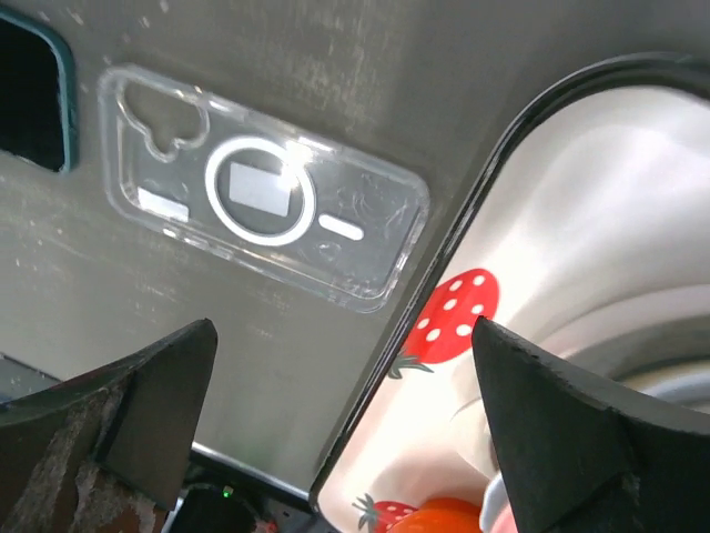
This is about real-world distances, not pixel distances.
Q1. How distant is pixel (245, 127) from pixel (639, 464)?
A1. 183 millimeters

Q2. Kindly provide the distance between pixel (526, 498) and pixel (409, 327).
A2. 124 millimeters

Q3. camera to pixel (541, 278) distance pls
A3. 188 millimeters

